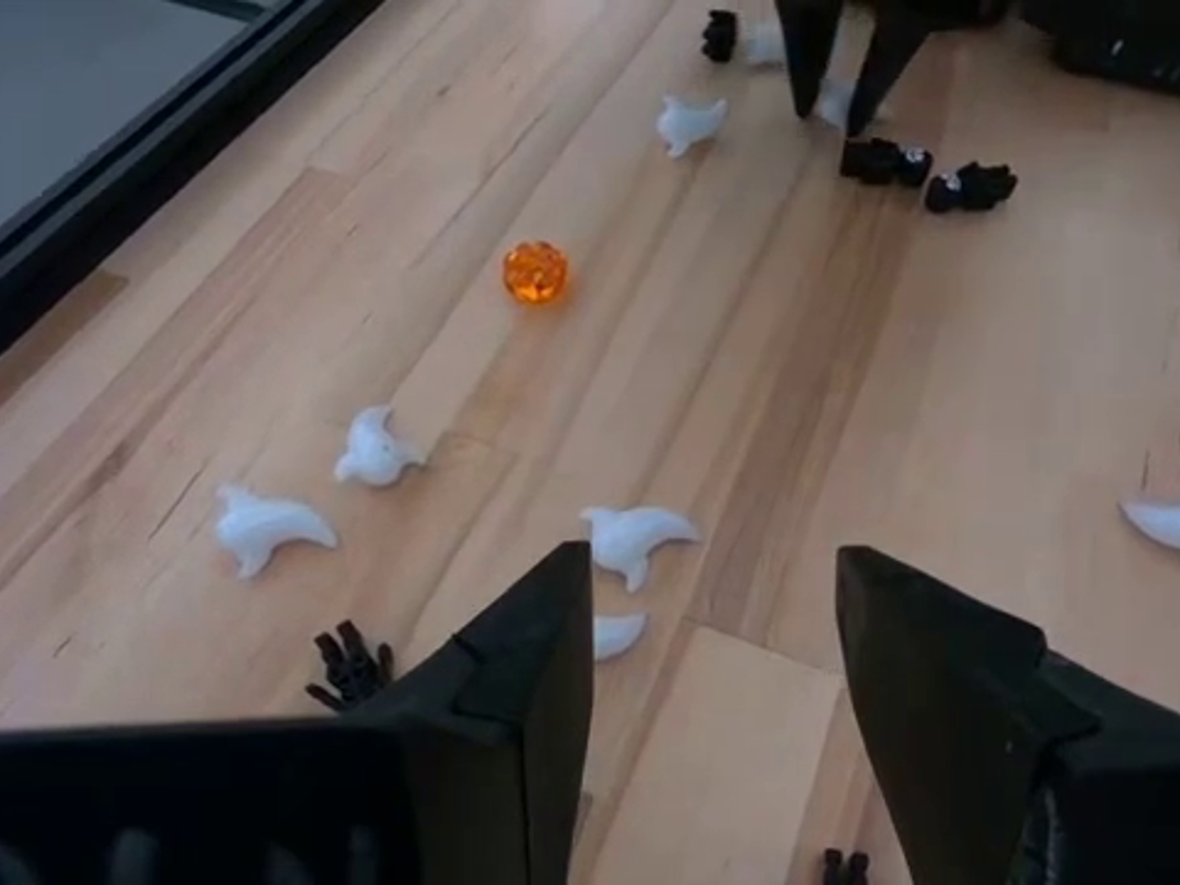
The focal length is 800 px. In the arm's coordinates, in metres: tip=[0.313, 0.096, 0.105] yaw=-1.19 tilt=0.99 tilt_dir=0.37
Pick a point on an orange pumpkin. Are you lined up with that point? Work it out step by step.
Orange pumpkin: at (534, 271)
Going straight down, the gripper lands at: (713, 788)
Error right in the image ≈ -0.060 m
Error up in the image ≈ 0.166 m
Image right, in the arm's axes = (cos(yaw), sin(yaw)) = (cos(-1.19), sin(-1.19)) = (0.372, -0.928)
Image up, in the arm's axes = (-sin(yaw), cos(yaw)) = (0.928, 0.372)
Move = error right × image right + error up × image up = -0.060 × (0.372, -0.928) + 0.166 × (0.928, 0.372) = (0.132, 0.117) m
New position = tip + move = (0.313, 0.096) + (0.132, 0.117) = (0.445, 0.213) m
Length of the move = √(0.132² + 0.117²) = 0.176 m
Lined up (within 0.02 m)? 0.176 ≥ 0.02, so no
